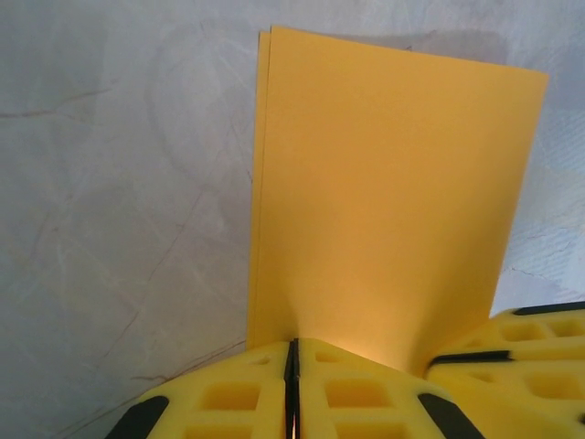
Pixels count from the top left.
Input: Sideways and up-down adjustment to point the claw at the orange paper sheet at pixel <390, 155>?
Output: 0.026 metres to the right / 0.047 metres up
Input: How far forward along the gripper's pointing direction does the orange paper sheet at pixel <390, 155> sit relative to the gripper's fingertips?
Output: 0.022 metres
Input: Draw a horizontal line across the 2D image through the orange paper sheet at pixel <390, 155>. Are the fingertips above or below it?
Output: below
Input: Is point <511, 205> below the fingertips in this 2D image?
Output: no
